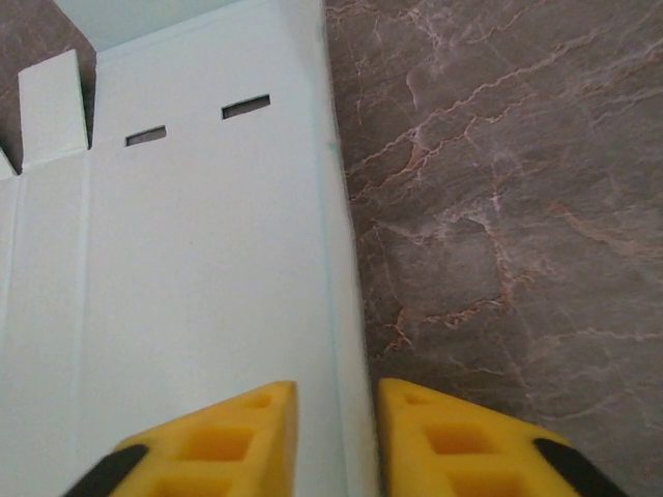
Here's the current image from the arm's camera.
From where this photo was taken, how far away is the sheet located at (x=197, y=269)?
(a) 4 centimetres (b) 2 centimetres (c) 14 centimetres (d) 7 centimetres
(c)
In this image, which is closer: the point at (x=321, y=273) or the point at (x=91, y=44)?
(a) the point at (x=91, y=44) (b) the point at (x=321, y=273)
(b)
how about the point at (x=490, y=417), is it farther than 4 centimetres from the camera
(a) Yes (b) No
(a)
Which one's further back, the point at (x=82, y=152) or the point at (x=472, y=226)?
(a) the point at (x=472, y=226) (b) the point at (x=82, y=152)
(b)
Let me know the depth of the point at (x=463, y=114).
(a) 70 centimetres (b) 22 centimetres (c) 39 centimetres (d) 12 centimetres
(d)
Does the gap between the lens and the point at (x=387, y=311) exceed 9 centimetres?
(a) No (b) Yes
(b)
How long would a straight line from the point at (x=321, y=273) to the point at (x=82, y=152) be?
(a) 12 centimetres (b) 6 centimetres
(a)
